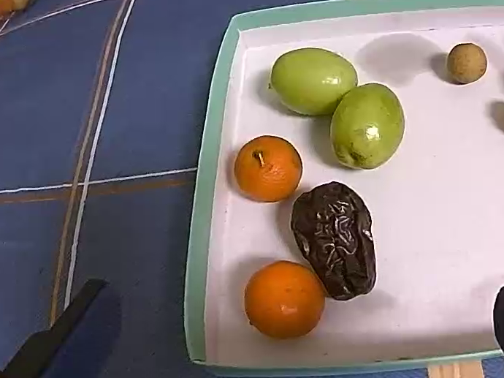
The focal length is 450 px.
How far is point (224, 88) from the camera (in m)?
0.276
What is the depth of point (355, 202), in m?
0.204
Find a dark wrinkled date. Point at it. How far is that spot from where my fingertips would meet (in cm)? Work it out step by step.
Where the fingertips would meet: at (308, 280), depth: about 12.9 cm
Dark wrinkled date: at (329, 216), depth: about 20.2 cm
Forward = object depth - fingertip depth = 20.2 - 12.9 = 7.3 cm
Right of the fingertips: about 1.0 cm
Down from the fingertips: about -0.9 cm
Straight-line distance = sqrt(forward^2 + right^2 + down^2) = sqrt(7.3^2 + 1.0^2 + (-0.9)^2) = 7.4 cm
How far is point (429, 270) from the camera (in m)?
0.208
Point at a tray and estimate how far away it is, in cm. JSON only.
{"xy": [475, 207], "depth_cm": 22.3}
